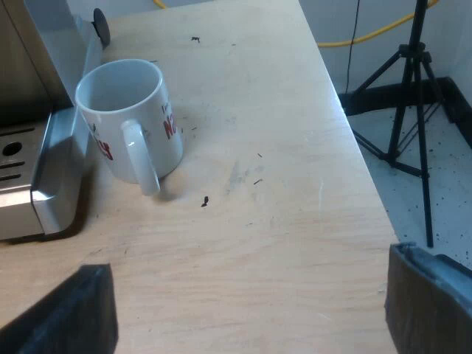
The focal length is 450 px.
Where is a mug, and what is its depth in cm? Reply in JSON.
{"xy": [126, 119], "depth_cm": 39.8}
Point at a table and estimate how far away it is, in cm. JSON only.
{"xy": [280, 221], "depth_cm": 41.4}
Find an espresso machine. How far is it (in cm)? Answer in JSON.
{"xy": [40, 184], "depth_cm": 39.8}
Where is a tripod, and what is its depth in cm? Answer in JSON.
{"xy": [422, 131], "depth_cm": 119.9}
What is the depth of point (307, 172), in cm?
45.0
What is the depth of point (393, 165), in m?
1.399
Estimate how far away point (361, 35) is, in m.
1.353
